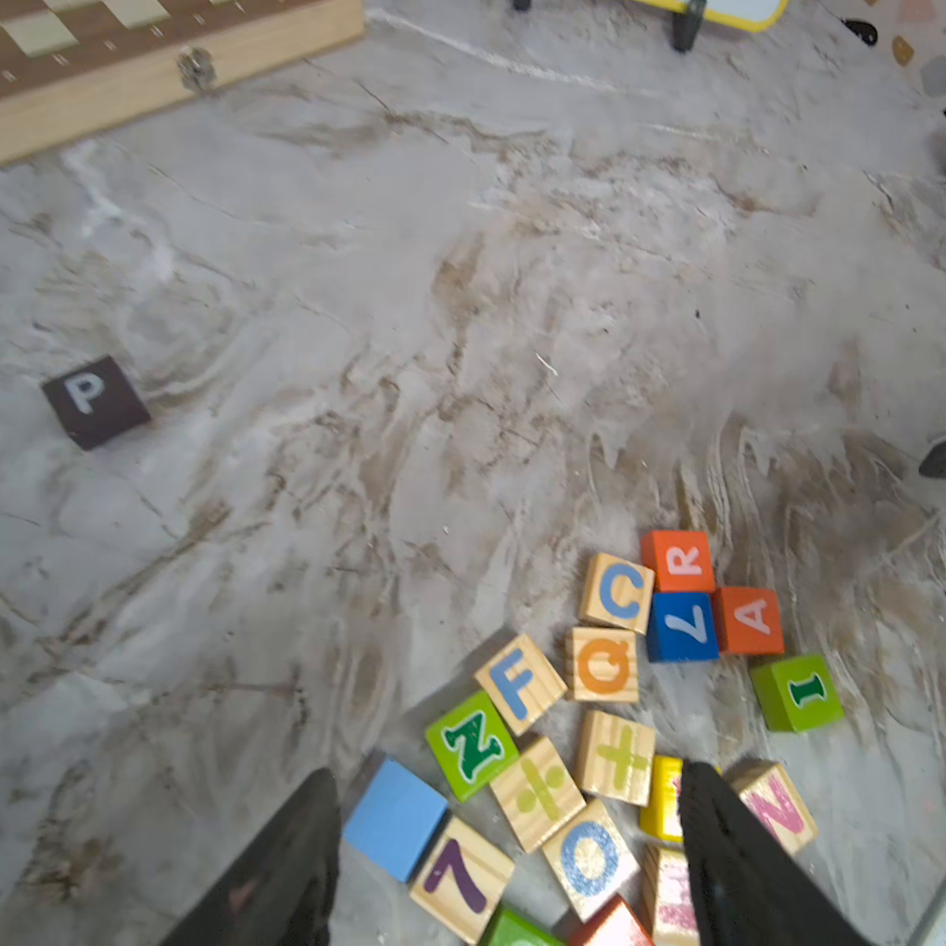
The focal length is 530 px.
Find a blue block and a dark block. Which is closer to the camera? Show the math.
Blue block: pixel (401, 810), depth ≈ 20.3 cm
Dark block: pixel (91, 396), depth ≈ 23.4 cm
Comparison: 20.3 < 23.4
Closer to the camera: blue block
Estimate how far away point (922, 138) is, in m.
0.47
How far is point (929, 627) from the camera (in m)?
0.30
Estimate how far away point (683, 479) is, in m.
0.30
